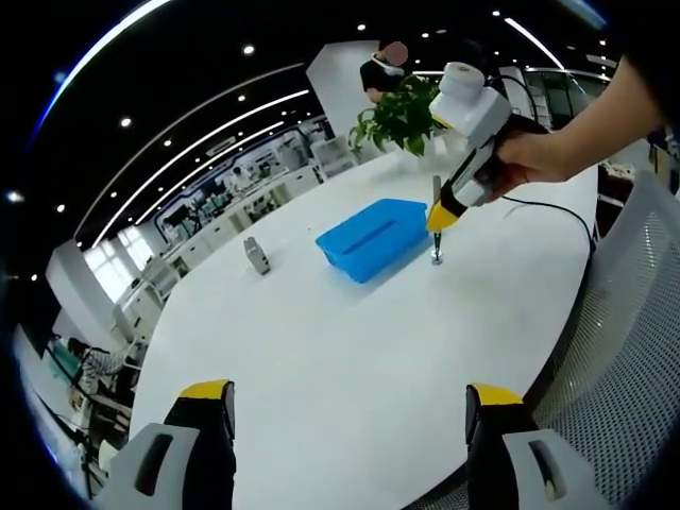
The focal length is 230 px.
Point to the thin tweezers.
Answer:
(436, 237)

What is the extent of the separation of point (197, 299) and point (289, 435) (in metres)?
0.584

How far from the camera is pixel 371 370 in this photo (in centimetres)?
21.2

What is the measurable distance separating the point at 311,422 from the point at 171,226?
6.038m

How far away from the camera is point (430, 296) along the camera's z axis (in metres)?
0.257

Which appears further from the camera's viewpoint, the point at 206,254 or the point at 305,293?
the point at 206,254

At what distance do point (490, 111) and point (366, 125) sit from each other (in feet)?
2.040

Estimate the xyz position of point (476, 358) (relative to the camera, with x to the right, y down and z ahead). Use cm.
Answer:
(11.5, 7.7, 17.5)

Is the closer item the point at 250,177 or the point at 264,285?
the point at 264,285

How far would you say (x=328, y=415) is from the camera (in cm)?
18.6

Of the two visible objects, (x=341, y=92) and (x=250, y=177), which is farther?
(x=250, y=177)

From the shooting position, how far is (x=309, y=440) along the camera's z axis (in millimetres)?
169

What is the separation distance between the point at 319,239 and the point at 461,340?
0.279 metres

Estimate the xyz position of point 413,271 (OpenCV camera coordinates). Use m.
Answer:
(0.085, -0.006, 0.305)

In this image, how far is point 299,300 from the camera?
35.6 centimetres

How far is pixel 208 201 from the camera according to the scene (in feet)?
14.131

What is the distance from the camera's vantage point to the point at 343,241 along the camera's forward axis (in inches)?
15.96

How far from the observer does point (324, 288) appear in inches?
13.95
